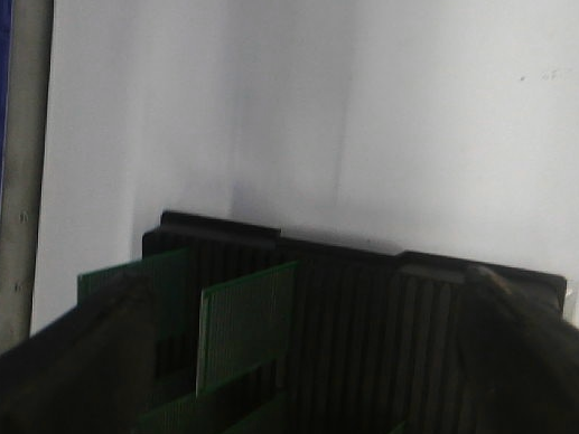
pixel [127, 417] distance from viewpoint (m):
0.11
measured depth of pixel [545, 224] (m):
0.32
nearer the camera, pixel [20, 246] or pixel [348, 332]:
pixel [348, 332]
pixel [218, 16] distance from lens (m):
0.38
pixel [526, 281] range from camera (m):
0.32
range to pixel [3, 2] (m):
0.39
